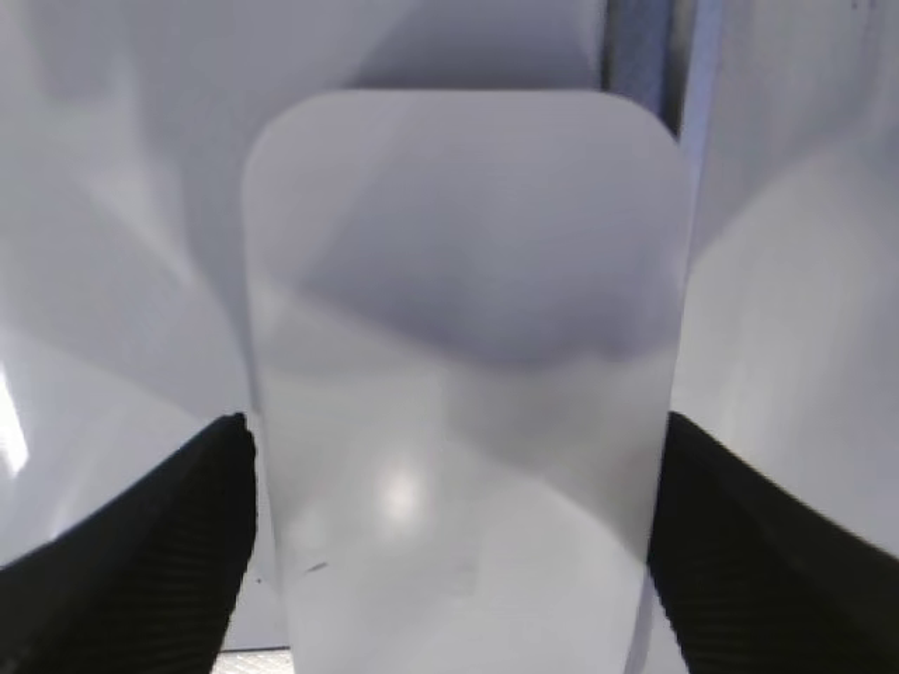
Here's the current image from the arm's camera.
Measured from the fingertips in the gripper frame, the eraser at pixel (464, 323) lies 0.1 in to the right, 1.2 in up and 0.4 in back.
